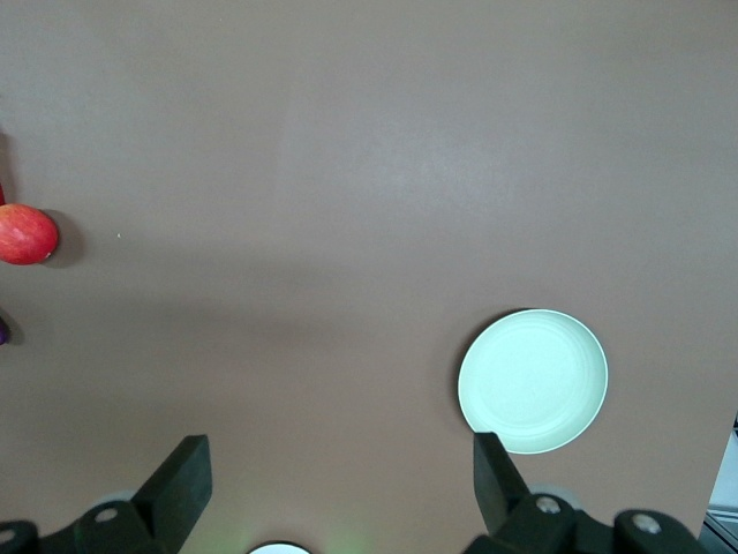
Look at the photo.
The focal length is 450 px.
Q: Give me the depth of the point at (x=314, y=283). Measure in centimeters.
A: 64.0
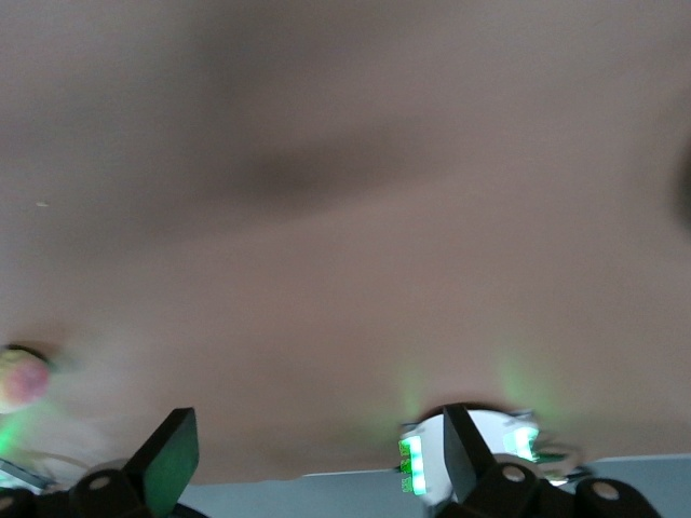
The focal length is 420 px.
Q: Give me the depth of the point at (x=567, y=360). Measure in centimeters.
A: 48.6
